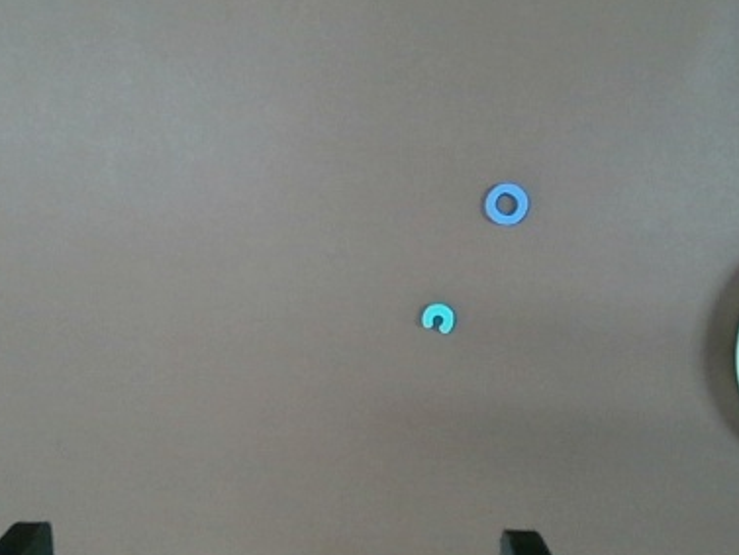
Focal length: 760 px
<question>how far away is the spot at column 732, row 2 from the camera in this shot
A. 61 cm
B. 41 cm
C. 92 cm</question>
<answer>A</answer>
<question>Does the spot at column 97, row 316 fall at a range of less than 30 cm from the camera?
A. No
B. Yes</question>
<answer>A</answer>
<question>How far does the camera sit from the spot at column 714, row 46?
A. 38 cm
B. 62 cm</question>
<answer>B</answer>
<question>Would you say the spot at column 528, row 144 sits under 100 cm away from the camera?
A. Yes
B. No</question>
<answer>A</answer>
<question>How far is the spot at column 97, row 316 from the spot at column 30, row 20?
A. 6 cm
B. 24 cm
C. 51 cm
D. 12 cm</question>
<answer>B</answer>
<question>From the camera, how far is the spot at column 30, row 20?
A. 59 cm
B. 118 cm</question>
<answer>A</answer>
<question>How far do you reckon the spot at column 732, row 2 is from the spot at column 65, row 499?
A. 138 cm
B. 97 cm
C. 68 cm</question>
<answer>C</answer>
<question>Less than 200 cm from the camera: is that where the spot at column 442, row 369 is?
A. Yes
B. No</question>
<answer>A</answer>
